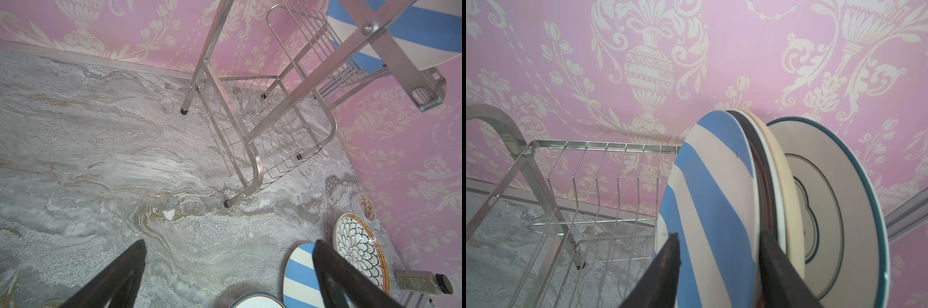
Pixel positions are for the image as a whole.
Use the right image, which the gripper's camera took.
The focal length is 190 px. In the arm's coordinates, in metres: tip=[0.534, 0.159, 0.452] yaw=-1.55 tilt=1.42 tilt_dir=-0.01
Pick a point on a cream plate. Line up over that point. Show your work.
Cream plate: pixel (777, 162)
Where the gripper would land: (697, 288)
Gap right in the picture: about 0.029 m
Gap up in the picture: about 0.031 m
Picture right, in the arm's axes = (cos(yaw), sin(yaw)) = (cos(-1.55), sin(-1.55)) = (0.021, -1.000)
Picture up, in the arm's axes = (-sin(yaw), cos(yaw)) = (1.000, 0.021)
Move = gap right * picture right + gap up * picture up = 0.029 * (0.021, -1.000) + 0.031 * (1.000, 0.021) = (0.032, -0.028) m
Goal = tip + move = (0.534, 0.159) + (0.032, -0.028) = (0.566, 0.131) m
Distance to move = sqrt(0.032^2 + (-0.028)^2) = 0.043 m
Already lined up (within 0.02 m)? 0.043 >= 0.02, so no
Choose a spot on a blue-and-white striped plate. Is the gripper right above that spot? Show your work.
Blue-and-white striped plate: pixel (710, 188)
Where the gripper would land: (697, 288)
Gap right in the picture: about 0.000 m
Gap up in the picture: about 0.050 m
Picture right, in the arm's axes = (cos(yaw), sin(yaw)) = (cos(-1.55), sin(-1.55)) = (0.021, -1.000)
Picture up, in the arm's axes = (-sin(yaw), cos(yaw)) = (1.000, 0.021)
Move = gap right * picture right + gap up * picture up = 0.000 * (0.021, -1.000) + 0.050 * (1.000, 0.021) = (0.050, 0.001) m
Goal = tip + move = (0.534, 0.159) + (0.050, 0.001) = (0.584, 0.160) m
Distance to move = sqrt(0.050^2 + 0.001^2) = 0.050 m
Lined up (within 0.02 m)? 0.050 >= 0.02, so no
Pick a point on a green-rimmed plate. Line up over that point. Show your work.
Green-rimmed plate: pixel (842, 188)
Where the gripper would land: (697, 288)
Gap right in the picture: about 0.098 m
Gap up in the picture: about 0.048 m
Picture right, in the arm's axes = (cos(yaw), sin(yaw)) = (cos(-1.55), sin(-1.55)) = (0.021, -1.000)
Picture up, in the arm's axes = (-sin(yaw), cos(yaw)) = (1.000, 0.021)
Move = gap right * picture right + gap up * picture up = 0.098 * (0.021, -1.000) + 0.048 * (1.000, 0.021) = (0.050, -0.097) m
Goal = tip + move = (0.534, 0.159) + (0.050, -0.097) = (0.584, 0.062) m
Distance to move = sqrt(0.050^2 + (-0.097)^2) = 0.109 m
Already lined up (within 0.02 m)? 0.109 >= 0.02, so no
